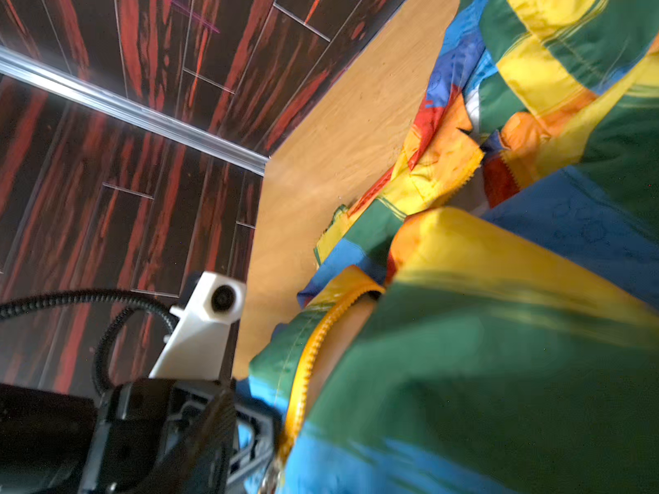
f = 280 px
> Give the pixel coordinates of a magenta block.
I can't answer that: there isn't a magenta block in the photo.
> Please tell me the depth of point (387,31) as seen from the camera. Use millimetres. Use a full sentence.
In camera coordinates, point (387,31) has a depth of 419 mm.
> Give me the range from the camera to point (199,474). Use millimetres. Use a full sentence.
Point (199,474) appears at a camera distance of 62 mm.
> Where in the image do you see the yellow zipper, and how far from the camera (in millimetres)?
(311,355), 135 mm
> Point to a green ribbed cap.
I can't answer that: there isn't a green ribbed cap in the photo.
